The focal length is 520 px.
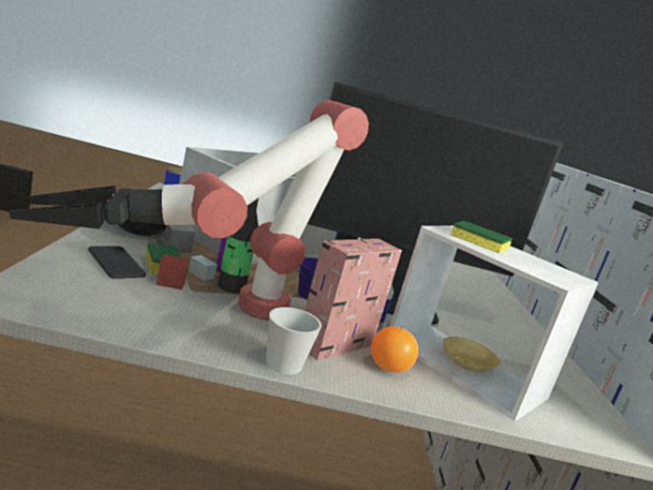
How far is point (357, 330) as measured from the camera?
967mm

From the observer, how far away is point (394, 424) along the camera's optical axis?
212.2 centimetres

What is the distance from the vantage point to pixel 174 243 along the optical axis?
121.5 centimetres

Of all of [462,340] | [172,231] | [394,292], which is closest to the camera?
[462,340]

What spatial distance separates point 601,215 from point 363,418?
49.62 inches

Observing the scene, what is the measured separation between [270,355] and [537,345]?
72.3 centimetres

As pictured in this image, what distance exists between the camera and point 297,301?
1.139 m

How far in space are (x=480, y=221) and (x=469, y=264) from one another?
107 mm

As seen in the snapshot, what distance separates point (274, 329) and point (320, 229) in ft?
2.174

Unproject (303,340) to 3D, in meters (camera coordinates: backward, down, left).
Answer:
(-0.823, 0.150, 0.037)

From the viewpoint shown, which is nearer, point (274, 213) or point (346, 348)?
point (346, 348)

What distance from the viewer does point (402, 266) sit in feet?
4.144

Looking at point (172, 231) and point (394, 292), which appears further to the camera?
point (394, 292)

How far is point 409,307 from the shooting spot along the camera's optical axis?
3.528ft

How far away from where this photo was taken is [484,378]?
99.5cm

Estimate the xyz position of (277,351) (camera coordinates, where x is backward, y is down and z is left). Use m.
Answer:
(-0.834, 0.170, 0.078)

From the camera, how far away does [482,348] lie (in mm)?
1072

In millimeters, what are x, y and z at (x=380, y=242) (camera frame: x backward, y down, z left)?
(-986, -5, -102)

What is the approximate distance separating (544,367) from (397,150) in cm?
54.8

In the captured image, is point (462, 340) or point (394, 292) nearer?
point (462, 340)

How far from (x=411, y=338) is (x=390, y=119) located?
1.635 feet

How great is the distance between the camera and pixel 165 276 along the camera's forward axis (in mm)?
1032

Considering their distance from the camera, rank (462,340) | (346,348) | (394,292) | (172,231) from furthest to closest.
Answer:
(394,292) > (172,231) > (462,340) > (346,348)
